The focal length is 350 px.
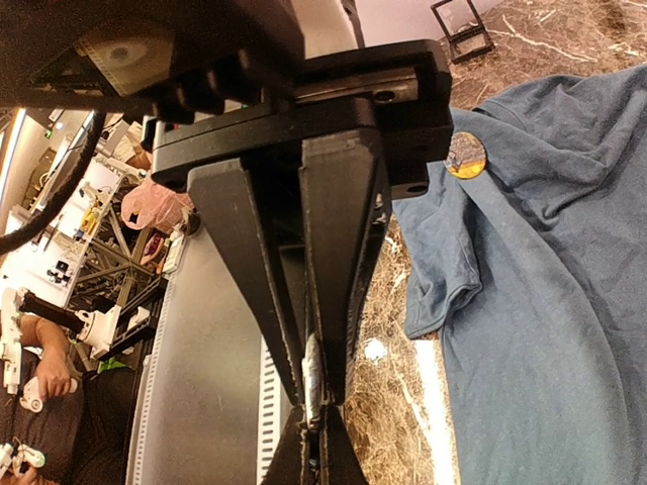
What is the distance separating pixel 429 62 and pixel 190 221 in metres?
0.792

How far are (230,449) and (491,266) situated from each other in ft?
1.229

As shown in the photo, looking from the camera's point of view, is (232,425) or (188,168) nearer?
(188,168)

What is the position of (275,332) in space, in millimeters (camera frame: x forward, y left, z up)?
(96, 11, -26)

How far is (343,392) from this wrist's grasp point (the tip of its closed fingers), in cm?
1.2

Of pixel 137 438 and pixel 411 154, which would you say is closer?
pixel 411 154

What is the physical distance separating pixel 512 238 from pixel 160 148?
0.255m

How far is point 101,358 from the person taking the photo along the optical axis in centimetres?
87.8

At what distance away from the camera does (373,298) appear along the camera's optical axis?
14.43 inches

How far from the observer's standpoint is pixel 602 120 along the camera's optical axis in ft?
0.797

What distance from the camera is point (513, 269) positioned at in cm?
26.8

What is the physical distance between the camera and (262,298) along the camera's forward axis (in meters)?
0.095

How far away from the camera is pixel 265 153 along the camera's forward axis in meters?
0.093

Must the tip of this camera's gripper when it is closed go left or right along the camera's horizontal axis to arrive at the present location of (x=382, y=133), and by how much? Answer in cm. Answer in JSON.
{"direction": "right", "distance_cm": 2.1}

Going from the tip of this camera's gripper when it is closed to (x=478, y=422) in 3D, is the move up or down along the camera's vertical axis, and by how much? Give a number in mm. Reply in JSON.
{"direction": "down", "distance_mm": 88}

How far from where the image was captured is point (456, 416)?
240 millimetres

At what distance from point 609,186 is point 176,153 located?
0.330 m

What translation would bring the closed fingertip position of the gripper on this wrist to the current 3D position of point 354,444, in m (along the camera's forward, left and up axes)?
(0.194, -0.037, -0.137)

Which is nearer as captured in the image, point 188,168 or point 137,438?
point 188,168

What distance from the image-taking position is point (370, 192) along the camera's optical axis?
0.084 metres

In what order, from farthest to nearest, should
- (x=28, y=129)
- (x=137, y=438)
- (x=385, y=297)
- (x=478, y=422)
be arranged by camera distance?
(x=28, y=129)
(x=137, y=438)
(x=385, y=297)
(x=478, y=422)

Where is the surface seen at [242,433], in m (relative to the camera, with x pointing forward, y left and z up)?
(0.386, 0.091, -0.240)

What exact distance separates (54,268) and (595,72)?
3920 mm

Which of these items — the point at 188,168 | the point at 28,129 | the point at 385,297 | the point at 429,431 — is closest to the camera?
the point at 188,168

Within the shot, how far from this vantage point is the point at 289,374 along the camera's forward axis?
0.098 meters

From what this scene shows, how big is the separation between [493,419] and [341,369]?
0.204 meters

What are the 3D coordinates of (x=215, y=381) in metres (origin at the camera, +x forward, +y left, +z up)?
(0.477, 0.147, -0.206)
